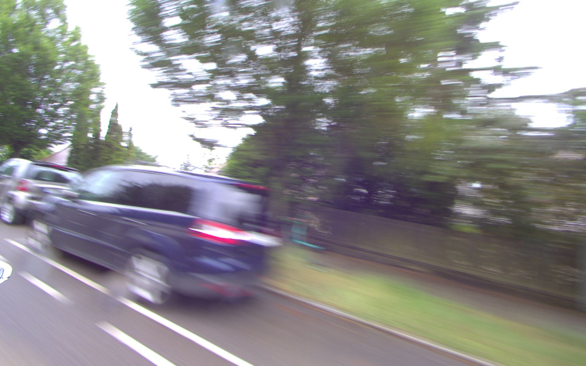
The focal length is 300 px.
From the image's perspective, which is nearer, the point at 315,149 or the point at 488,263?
the point at 315,149

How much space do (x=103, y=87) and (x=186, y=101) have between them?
39.0 ft

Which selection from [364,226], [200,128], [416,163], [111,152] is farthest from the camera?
[111,152]

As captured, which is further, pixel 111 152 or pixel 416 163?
pixel 111 152

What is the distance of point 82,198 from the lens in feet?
15.7

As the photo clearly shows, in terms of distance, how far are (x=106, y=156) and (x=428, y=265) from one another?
1619 centimetres

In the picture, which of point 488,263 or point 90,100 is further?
point 90,100

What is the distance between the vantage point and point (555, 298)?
22.1ft

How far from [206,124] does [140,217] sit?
415cm

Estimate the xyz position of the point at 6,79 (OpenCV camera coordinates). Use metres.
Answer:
(-13.36, -5.01, 13.97)

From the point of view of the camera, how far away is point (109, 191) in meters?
4.46

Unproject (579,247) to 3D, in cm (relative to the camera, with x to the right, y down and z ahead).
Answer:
(668, 128, 706)

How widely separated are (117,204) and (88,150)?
1650 cm

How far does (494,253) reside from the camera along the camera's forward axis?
7.42m

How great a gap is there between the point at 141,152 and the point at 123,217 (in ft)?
83.4

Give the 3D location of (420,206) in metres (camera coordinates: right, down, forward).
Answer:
(3.74, 0.43, 8.95)

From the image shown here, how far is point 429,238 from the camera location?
828cm

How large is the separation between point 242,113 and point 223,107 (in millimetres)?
732

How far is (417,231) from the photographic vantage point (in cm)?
906

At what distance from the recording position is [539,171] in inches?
259

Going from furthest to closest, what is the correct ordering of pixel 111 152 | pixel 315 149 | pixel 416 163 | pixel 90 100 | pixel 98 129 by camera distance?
1. pixel 98 129
2. pixel 111 152
3. pixel 90 100
4. pixel 416 163
5. pixel 315 149

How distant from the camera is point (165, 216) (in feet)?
12.2

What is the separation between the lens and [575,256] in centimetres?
683
